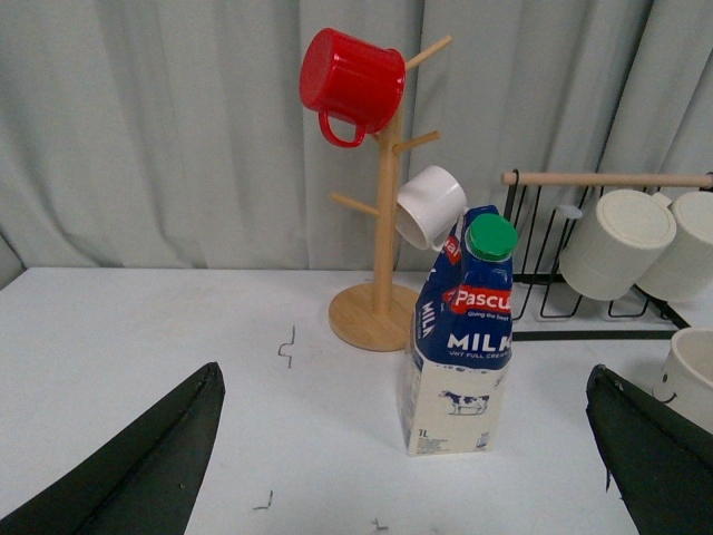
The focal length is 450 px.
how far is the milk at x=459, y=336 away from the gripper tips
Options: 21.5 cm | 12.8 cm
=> 21.5 cm
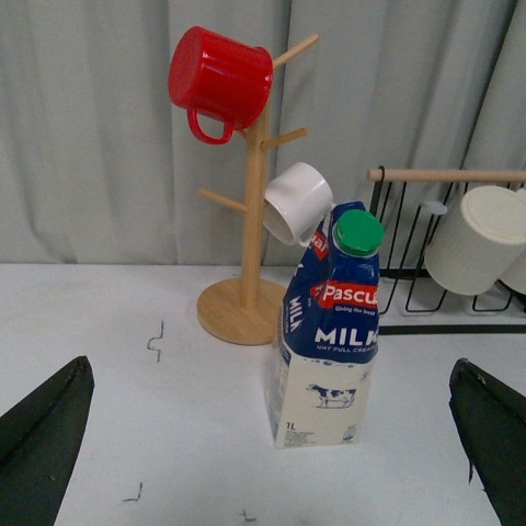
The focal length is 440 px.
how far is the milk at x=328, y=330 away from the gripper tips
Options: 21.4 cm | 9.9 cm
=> 21.4 cm
